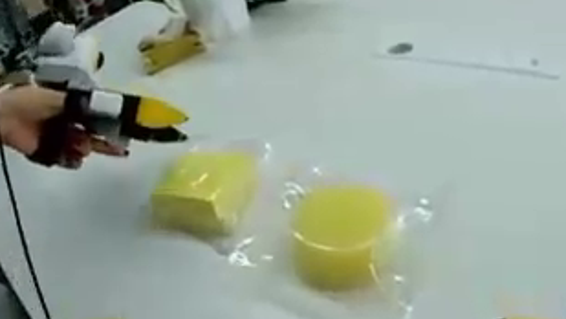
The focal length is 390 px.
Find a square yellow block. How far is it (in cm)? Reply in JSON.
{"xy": [202, 198], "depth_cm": 33.7}
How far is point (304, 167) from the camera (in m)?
0.404
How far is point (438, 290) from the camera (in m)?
0.259
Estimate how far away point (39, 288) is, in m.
0.333
